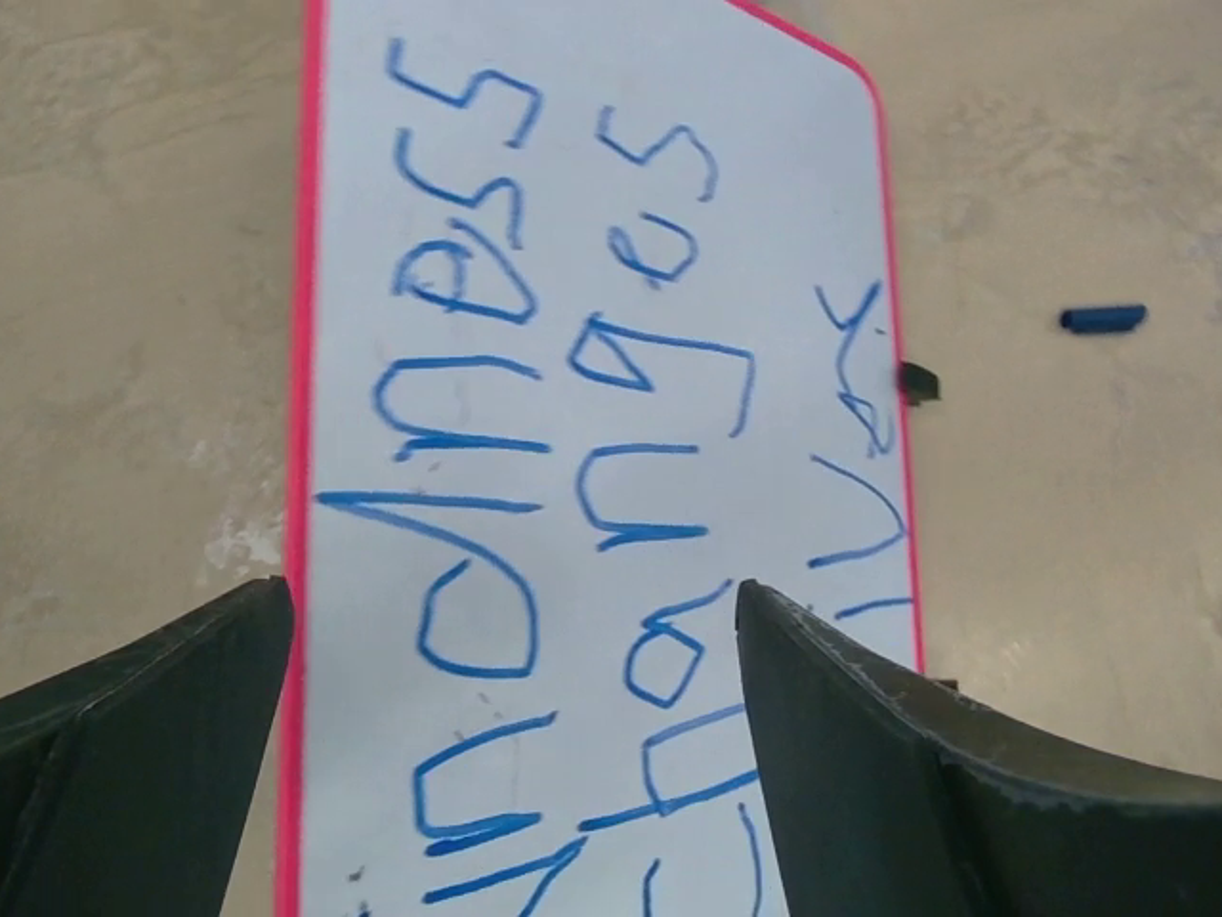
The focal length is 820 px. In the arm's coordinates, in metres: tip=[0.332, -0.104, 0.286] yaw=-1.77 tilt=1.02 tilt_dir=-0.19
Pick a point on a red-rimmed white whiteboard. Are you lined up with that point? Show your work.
Red-rimmed white whiteboard: pixel (598, 438)
Where the gripper would land if lowered vertically: (529, 606)
Error right in the image ≈ 0.024 m
Error up in the image ≈ 0.059 m
Image right, in the arm's axes = (cos(yaw), sin(yaw)) = (cos(-1.77), sin(-1.77)) = (-0.198, -0.980)
Image up, in the arm's axes = (-sin(yaw), cos(yaw)) = (0.980, -0.198)
Move = error right · image right + error up · image up = 0.024 · (-0.198, -0.980) + 0.059 · (0.980, -0.198) = (0.053, -0.035) m
New position = tip + move = (0.332, -0.104) + (0.053, -0.035) = (0.385, -0.139) m
Distance to move = √(0.053² + (-0.035)²) = 0.064 m
Lined up (within 0.02 m)? 0.064 ≥ 0.02, so no
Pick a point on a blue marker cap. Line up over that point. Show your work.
Blue marker cap: pixel (1095, 319)
Where the gripper would land if lowered vertically: (529, 606)
Error right in the image ≈ 0.296 m
Error up in the image ≈ 0.152 m
Image right, in the arm's axes = (cos(yaw), sin(yaw)) = (cos(-1.77), sin(-1.77)) = (-0.198, -0.980)
Image up, in the arm's axes = (-sin(yaw), cos(yaw)) = (0.980, -0.198)
Move = error right · image right + error up · image up = 0.296 · (-0.198, -0.980) + 0.152 · (0.980, -0.198) = (0.090, -0.320) m
New position = tip + move = (0.332, -0.104) + (0.090, -0.320) = (0.422, -0.424) m
Distance to move = √(0.090² + (-0.320)²) = 0.332 m
Lined up already (within 0.02 m)? 0.332 ≥ 0.02, so no
